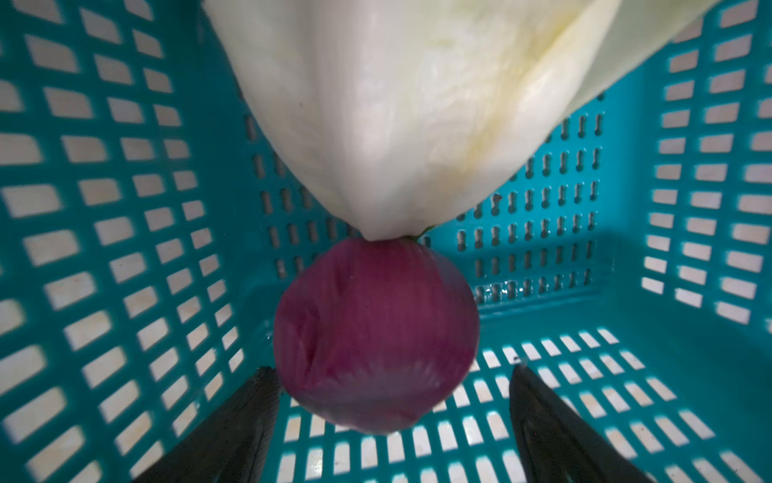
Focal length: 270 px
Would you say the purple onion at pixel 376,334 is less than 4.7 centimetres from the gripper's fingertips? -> Yes.
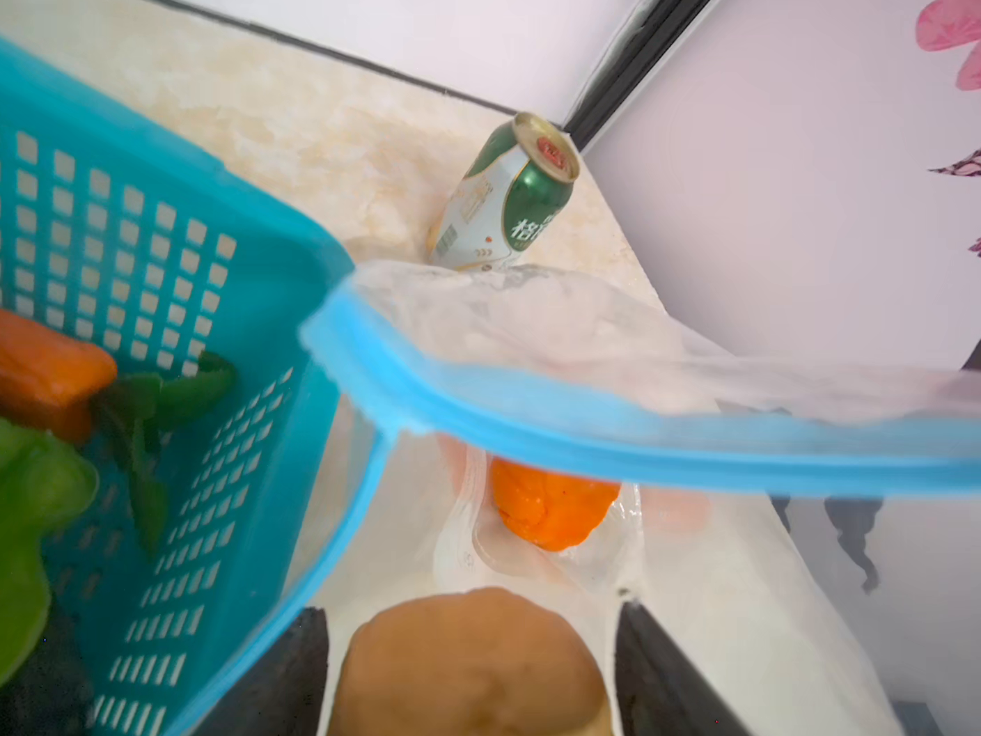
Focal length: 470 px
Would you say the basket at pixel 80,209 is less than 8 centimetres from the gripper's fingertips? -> No.
